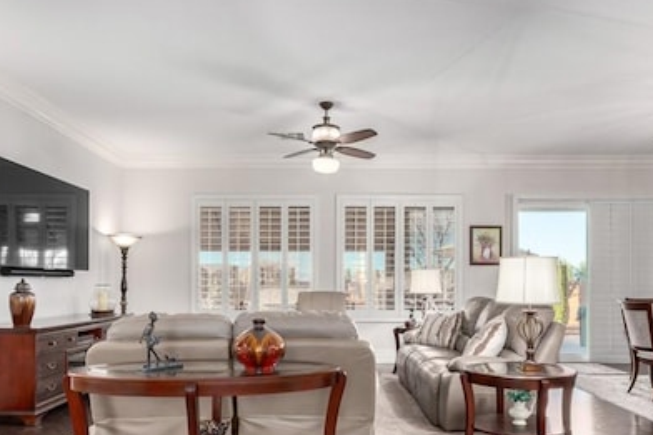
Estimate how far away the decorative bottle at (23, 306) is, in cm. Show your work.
Edges: (22, 278), (22, 328)
Actual span ≈ 40.1 cm
Span in pixels = 328 - 278 = 50 px
Focal length ≈ 530 px
Depth = focal length · actual span / span in pixels = 530 · 40.1 / 50 = 425.1 cm
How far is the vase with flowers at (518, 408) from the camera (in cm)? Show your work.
Edges: (519, 390), (519, 426)
Actual span ≈ 22.9 cm
Span in pixels = 426 - 390 = 36 px
Depth = focal length · actual span / span in pixels = 530 · 22.9 / 36 = 337.1 cm
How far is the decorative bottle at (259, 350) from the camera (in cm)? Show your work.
Edges: (241, 332), (276, 369)
Actual span ≈ 23.3 cm
Span in pixels = √((276 - 241)² + (369 - 332)²) = 51 px
Depth = focal length · actual span / span in pixels = 530 · 23.3 / 51 = 242.1 cm
